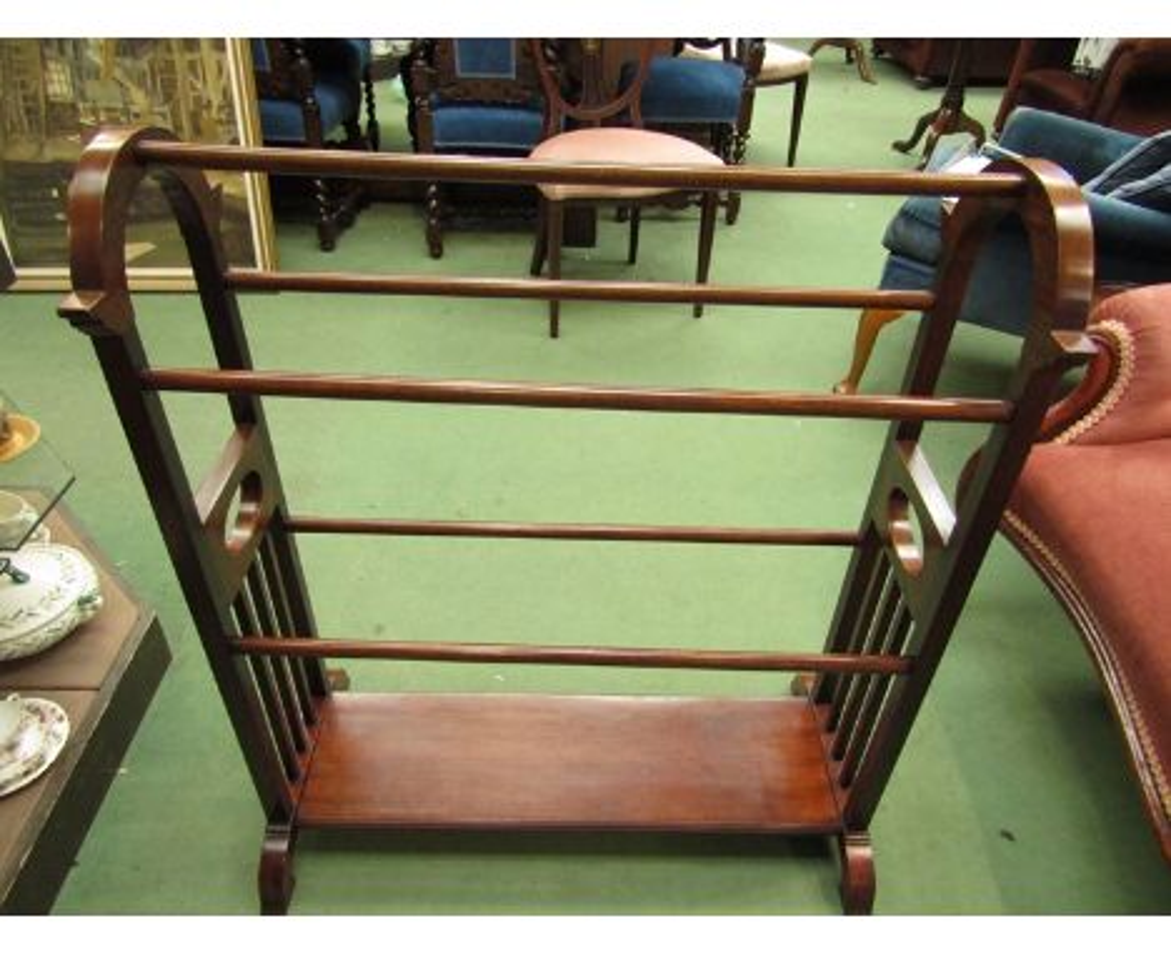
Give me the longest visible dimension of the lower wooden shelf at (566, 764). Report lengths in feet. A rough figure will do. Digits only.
2
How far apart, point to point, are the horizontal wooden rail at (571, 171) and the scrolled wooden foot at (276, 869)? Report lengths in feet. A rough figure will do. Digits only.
3
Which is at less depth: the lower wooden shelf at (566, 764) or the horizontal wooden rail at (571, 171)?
horizontal wooden rail
